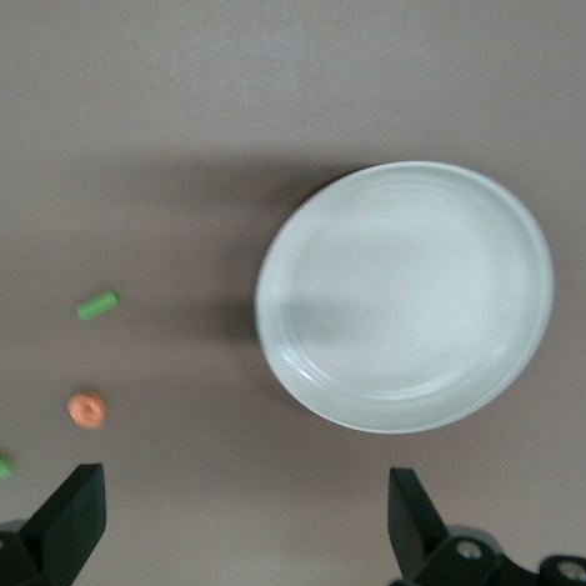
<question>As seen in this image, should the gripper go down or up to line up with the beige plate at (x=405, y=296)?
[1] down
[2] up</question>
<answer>[2]</answer>
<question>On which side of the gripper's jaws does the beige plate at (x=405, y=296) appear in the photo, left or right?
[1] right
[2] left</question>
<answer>[1]</answer>
